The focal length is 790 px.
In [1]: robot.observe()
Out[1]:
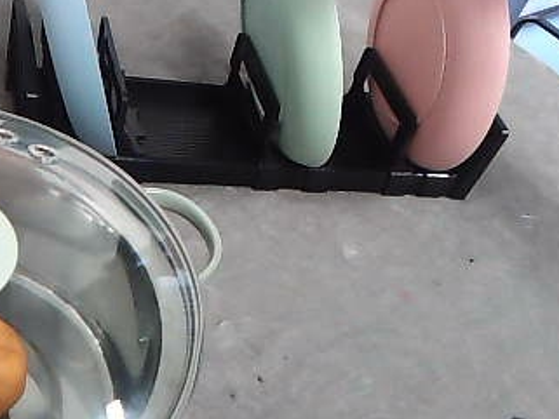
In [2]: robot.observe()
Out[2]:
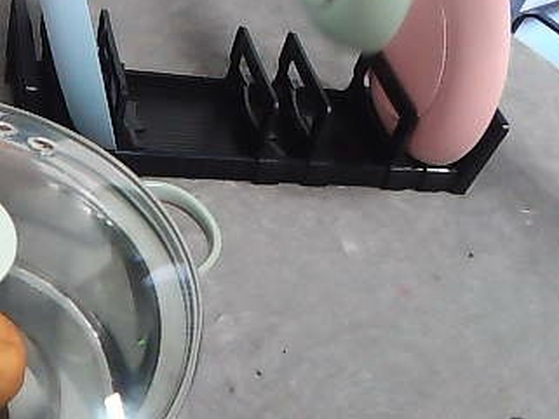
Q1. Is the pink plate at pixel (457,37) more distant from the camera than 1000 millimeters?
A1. No.

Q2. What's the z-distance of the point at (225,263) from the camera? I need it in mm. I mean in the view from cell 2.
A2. 582 millimeters.

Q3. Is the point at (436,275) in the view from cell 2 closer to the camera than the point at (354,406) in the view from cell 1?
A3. No.

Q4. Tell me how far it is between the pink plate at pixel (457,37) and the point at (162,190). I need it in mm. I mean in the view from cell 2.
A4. 279 millimeters.

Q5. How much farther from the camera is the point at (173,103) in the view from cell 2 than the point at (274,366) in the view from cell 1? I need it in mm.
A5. 154 millimeters.

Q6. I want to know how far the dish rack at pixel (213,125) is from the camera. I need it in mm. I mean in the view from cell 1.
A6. 689 millimeters.

